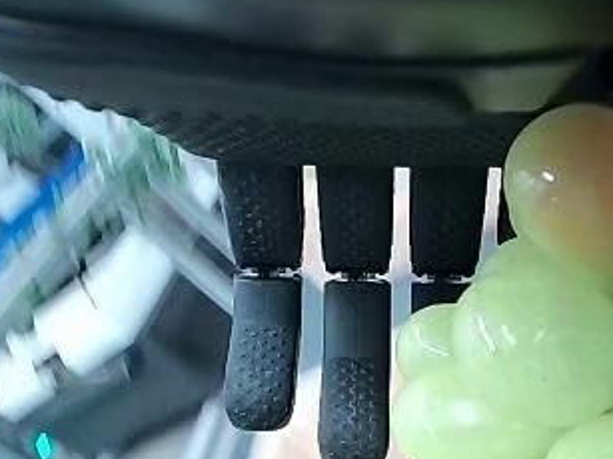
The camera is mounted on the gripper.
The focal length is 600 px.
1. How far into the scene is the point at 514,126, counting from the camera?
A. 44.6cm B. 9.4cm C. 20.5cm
B
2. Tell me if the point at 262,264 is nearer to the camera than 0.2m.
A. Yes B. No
A
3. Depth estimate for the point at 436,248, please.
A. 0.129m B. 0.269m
A
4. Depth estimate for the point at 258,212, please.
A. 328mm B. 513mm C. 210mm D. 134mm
D
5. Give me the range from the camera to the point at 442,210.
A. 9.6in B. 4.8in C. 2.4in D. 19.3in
B
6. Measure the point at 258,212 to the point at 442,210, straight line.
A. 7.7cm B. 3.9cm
B
